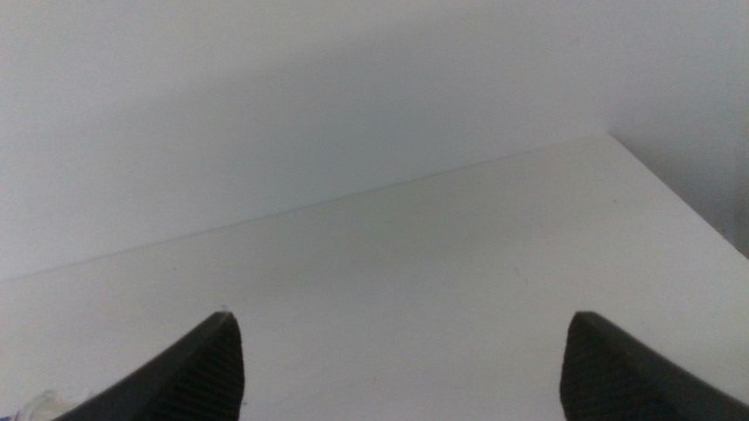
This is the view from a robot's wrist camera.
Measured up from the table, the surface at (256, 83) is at 6.5 inches.
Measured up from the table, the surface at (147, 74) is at 8.1 inches.
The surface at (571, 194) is 0.0 inches above the table.
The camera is 10.9 inches above the table.
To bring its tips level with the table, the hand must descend 7.7 inches.
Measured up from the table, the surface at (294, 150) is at 3.0 inches.
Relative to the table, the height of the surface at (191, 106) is 6.3 inches.
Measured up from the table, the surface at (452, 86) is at 4.1 inches.
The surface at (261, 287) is 0.0 inches above the table.
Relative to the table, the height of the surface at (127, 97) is 7.4 inches.
